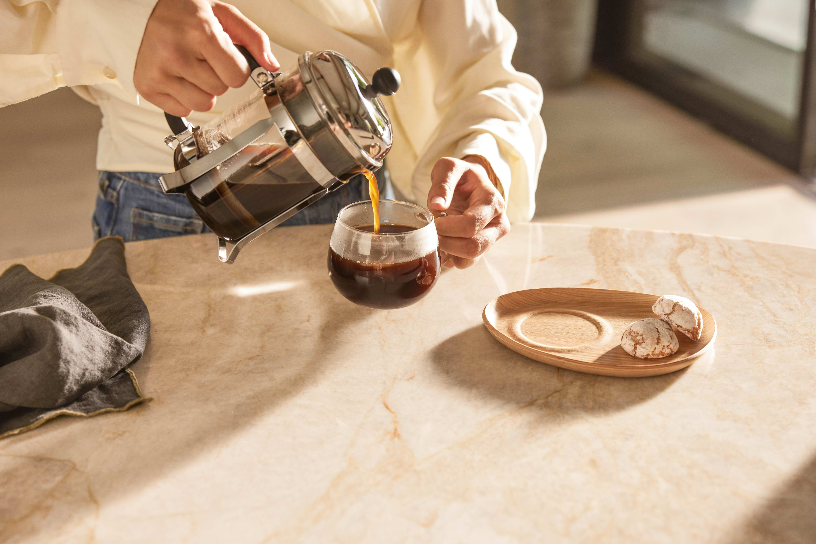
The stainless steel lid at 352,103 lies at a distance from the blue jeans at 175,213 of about 42.4 cm.
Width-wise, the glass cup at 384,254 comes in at 10.0 cm.
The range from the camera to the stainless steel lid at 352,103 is 80.0 cm.
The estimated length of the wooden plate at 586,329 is 21.5 cm.
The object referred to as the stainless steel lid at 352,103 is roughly 10.2 cm long.
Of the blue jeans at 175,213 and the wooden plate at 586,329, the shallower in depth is the wooden plate.
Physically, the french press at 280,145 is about 20.6 cm in length.
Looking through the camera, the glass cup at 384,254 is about 86.9 cm away.
